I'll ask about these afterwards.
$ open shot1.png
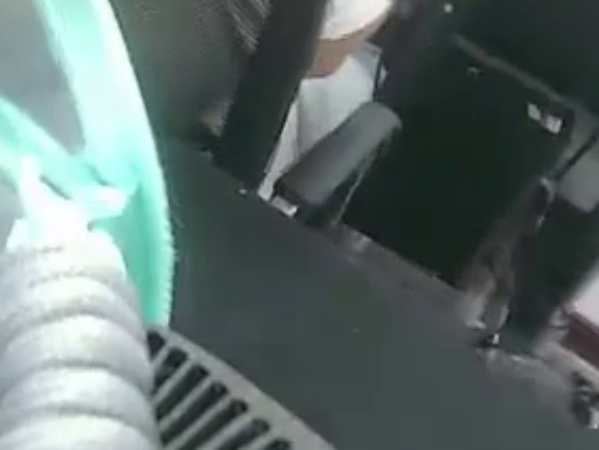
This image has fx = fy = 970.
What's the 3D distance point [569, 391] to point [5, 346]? 1887 millimetres
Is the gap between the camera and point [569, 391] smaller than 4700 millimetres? Yep
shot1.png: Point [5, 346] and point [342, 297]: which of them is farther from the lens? Point [342, 297]
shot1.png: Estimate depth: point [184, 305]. 446 millimetres
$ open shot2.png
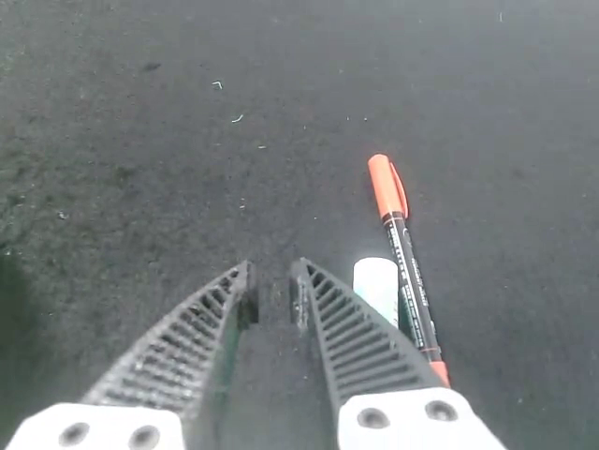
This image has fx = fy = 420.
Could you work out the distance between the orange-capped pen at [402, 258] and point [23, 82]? 256 millimetres
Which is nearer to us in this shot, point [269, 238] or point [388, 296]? Point [388, 296]
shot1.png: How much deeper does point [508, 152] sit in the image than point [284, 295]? 1210 millimetres
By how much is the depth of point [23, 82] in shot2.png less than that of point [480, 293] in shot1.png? 1603 millimetres
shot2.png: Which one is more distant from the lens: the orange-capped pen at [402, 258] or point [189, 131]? Point [189, 131]
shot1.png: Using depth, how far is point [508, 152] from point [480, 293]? 306 millimetres
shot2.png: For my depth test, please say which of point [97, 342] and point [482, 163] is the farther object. Point [482, 163]
